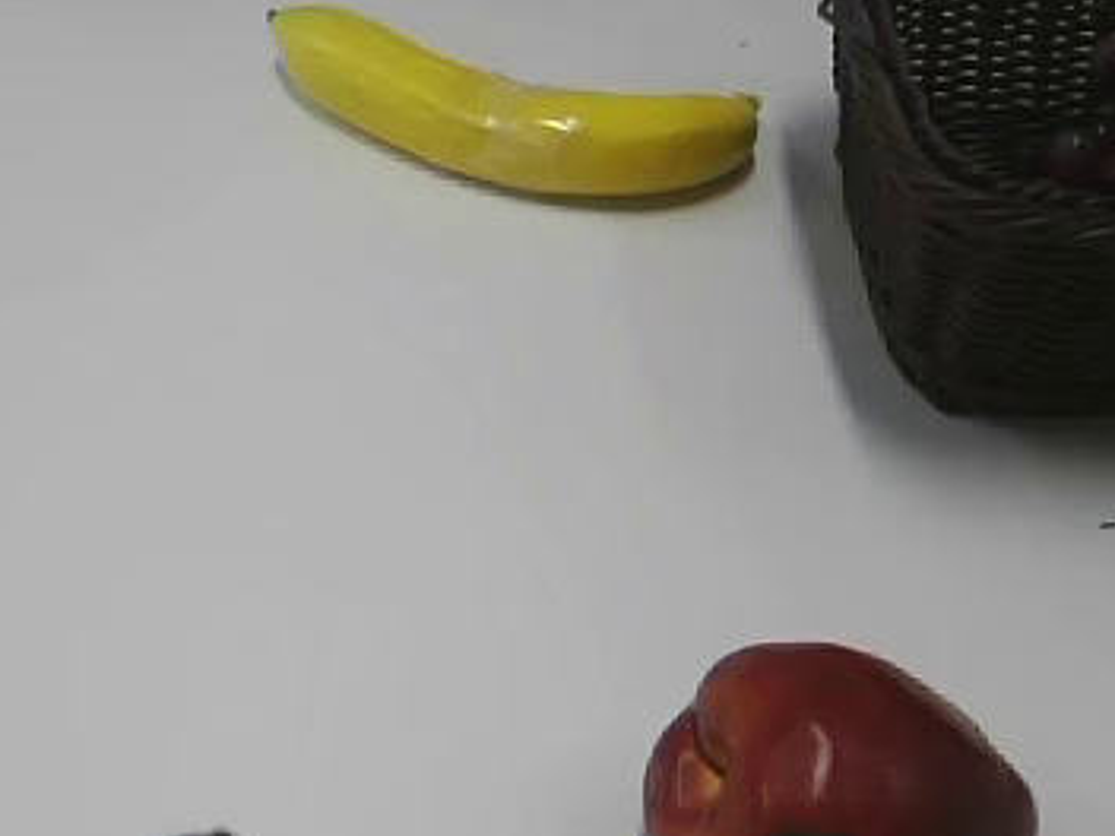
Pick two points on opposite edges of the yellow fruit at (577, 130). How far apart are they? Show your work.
Real size ≈ 16.9 cm
Edges: (285, 69), (738, 165)
Apparent size = sqrt((738 - 285)^2 + (165 - 69)^2) = 463 px
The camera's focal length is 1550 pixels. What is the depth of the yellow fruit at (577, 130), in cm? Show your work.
Depth = focal length * real size / apparent size = 1550 * 16.9 / 463 = 56.6 cm
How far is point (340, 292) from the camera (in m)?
0.518
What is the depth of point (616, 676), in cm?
42.5
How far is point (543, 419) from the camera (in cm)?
48.6
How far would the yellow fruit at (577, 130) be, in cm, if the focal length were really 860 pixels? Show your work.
Depth = focal length * real size / apparent size = 860 * 16.9 / 463 = 31.4 cm
